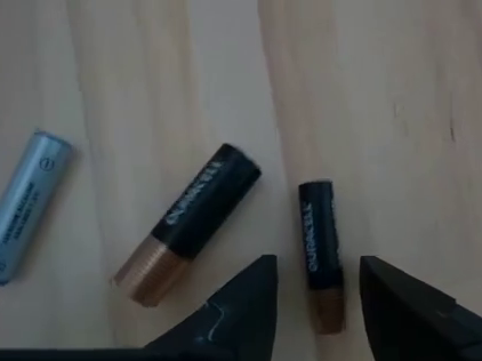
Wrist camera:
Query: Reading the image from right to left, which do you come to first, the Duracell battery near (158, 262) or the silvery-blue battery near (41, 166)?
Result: the Duracell battery
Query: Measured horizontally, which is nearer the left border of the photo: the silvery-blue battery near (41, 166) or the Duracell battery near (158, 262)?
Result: the silvery-blue battery
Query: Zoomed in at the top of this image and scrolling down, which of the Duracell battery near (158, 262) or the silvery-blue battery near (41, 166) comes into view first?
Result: the silvery-blue battery
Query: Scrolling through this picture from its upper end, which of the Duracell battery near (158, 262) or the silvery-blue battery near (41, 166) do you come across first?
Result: the silvery-blue battery
